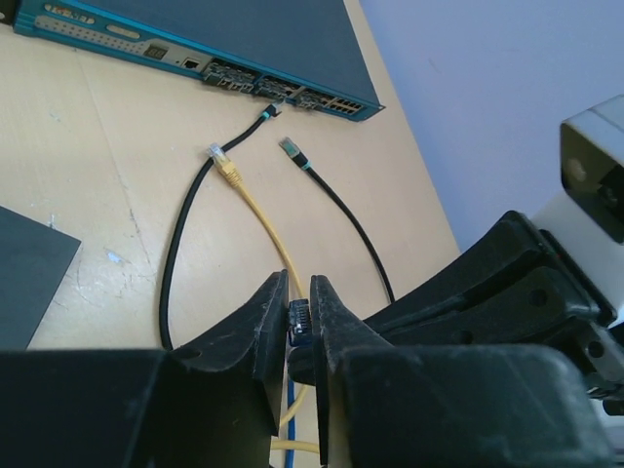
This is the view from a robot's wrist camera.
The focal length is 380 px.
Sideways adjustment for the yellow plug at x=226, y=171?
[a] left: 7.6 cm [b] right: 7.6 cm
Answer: a
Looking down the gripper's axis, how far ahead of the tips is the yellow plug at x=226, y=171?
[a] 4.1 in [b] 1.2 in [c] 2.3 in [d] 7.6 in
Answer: d
